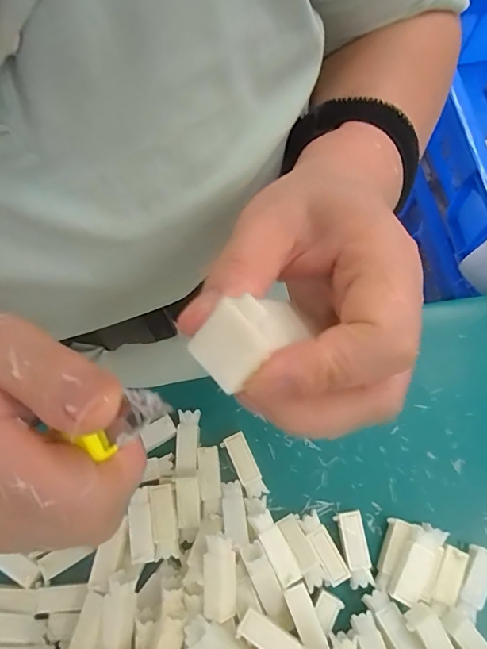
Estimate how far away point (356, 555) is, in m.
0.404
